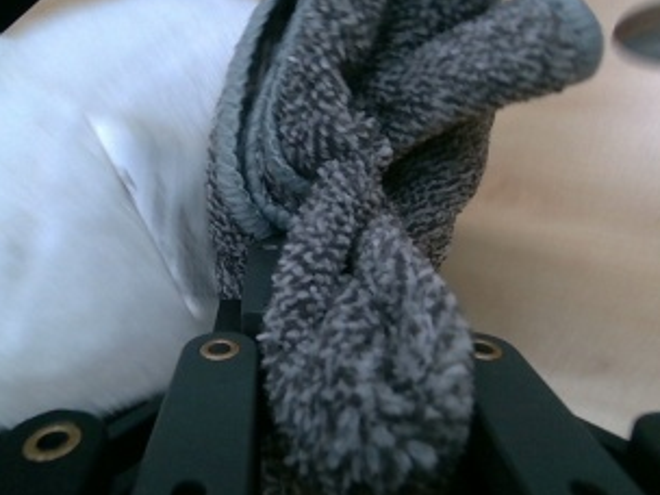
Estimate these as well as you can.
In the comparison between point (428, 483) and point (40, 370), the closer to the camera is point (428, 483).
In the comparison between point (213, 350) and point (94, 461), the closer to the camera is point (94, 461).
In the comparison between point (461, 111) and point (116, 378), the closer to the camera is point (461, 111).
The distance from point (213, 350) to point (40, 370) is 0.061 m.
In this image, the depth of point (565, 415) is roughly 0.064 m.
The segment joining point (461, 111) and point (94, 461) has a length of 0.080 m.
